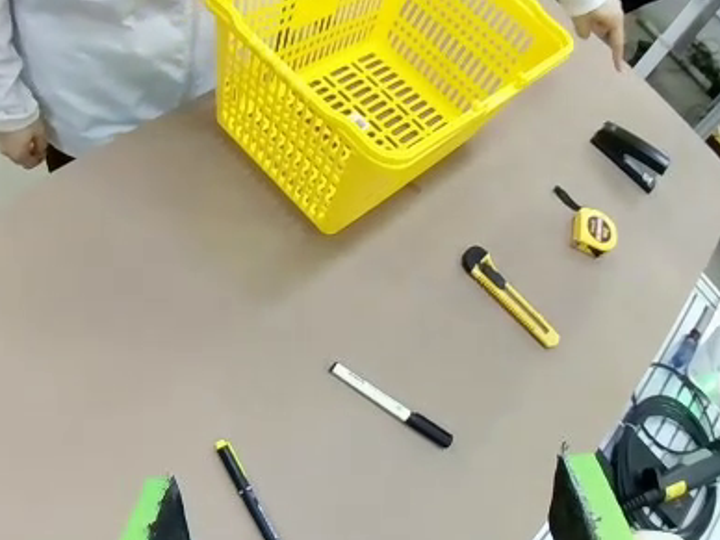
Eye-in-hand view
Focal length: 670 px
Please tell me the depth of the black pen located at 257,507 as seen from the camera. 543mm.
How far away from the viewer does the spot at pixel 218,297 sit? 631mm.
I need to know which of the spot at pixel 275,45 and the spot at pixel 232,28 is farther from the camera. The spot at pixel 275,45.
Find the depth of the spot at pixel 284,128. 614mm.
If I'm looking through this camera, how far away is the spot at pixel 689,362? 997mm.
